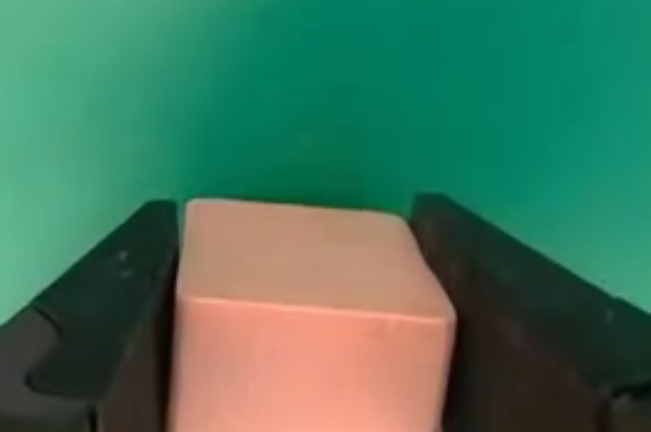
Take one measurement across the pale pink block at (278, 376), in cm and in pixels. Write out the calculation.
Actual size ~ 2.8 cm
Edge pixels: (171, 366), (445, 394)
Apparent size = sqrt((445 - 171)**2 + (394 - 366)**2) = 275 px
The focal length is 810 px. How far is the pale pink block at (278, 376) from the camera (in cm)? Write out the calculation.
Distance from the camera = focal length * actual size / apparent size = 810 * 2.8 / 275 = 8.2 cm
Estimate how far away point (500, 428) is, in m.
0.074
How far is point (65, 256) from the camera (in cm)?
12.5
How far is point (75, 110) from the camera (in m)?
0.122
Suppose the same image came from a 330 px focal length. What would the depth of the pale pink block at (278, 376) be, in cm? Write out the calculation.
Distance from the camera = focal length * actual size / apparent size = 330 * 2.8 / 275 = 3.4 cm
